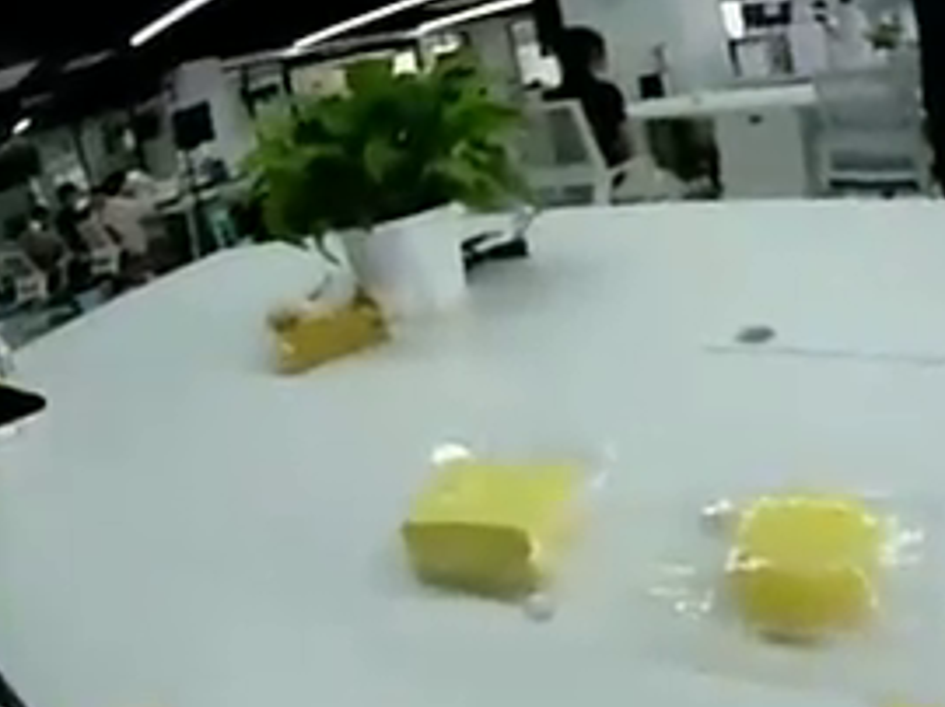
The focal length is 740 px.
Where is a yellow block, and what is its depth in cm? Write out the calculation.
Pixel: (488, 530)
Edges: (407, 525), (568, 531)
Apparent size = sqrt((568 - 407)^2 + (531 - 525)^2) = 161 px
Real size ≈ 9.2 cm
Distance = focal length * real size / apparent size = 740 * 9.2 / 161 = 42.3 cm
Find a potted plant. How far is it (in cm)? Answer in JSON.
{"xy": [369, 173], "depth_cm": 79.4}
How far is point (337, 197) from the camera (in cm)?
83.9
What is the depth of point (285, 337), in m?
0.804
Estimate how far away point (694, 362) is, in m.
0.633
